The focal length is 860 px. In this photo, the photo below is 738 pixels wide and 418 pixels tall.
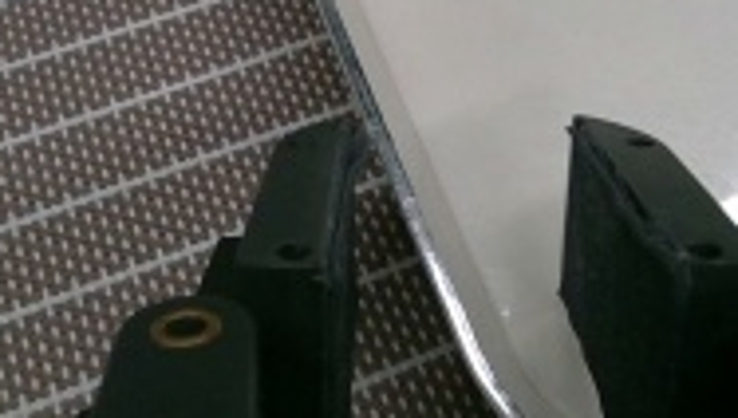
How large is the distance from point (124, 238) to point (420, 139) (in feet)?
0.144

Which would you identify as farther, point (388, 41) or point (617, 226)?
point (388, 41)

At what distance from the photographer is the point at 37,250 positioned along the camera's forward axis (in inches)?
4.72

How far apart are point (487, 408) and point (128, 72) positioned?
7.2cm

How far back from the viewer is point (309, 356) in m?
0.077

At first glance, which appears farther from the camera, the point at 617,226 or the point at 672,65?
the point at 672,65

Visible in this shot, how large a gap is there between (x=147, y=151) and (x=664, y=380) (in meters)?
0.081

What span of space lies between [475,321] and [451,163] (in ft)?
0.078

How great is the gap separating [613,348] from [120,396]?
0.153ft

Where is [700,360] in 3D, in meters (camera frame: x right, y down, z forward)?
(0.027, 0.012, 0.071)

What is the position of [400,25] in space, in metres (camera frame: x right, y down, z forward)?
(0.005, -0.029, 0.131)

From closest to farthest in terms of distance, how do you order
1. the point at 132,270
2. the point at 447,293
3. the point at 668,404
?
1. the point at 668,404
2. the point at 447,293
3. the point at 132,270

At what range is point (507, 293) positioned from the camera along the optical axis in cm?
11.7

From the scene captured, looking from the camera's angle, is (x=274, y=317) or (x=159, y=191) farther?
(x=159, y=191)

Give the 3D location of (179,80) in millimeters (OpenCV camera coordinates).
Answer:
(-29, -20, 129)

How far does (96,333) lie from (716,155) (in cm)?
9.1

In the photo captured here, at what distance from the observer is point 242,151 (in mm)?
125

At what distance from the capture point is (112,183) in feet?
0.404

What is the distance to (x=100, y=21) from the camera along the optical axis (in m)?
0.133

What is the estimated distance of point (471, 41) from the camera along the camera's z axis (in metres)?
0.130

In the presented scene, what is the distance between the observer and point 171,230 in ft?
0.396

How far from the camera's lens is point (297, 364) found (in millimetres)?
77

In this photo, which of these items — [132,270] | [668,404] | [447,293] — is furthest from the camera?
[132,270]
